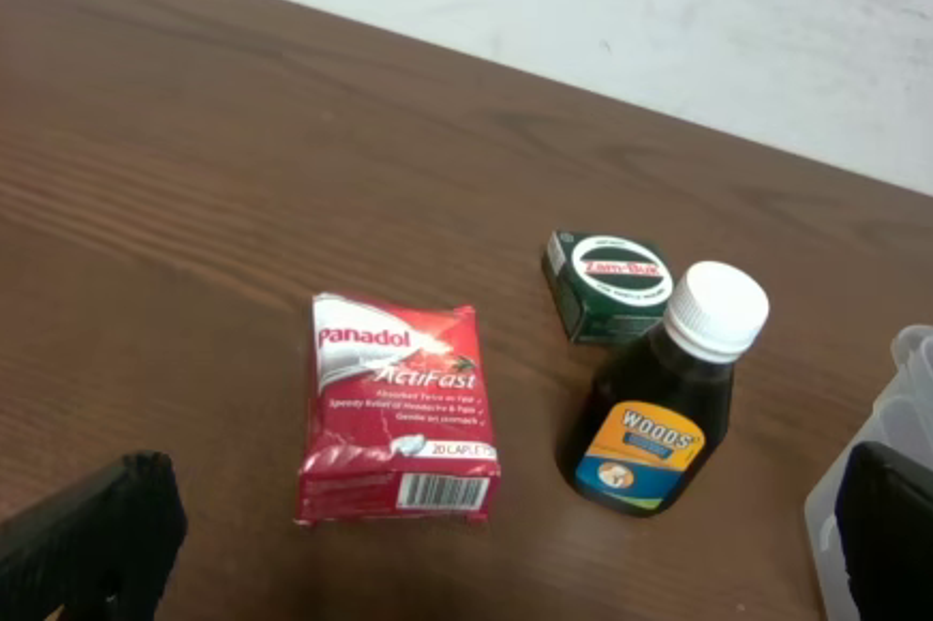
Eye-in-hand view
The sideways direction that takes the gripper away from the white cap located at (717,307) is left.
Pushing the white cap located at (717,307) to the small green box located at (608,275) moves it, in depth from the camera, farther
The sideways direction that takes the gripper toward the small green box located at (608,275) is right.
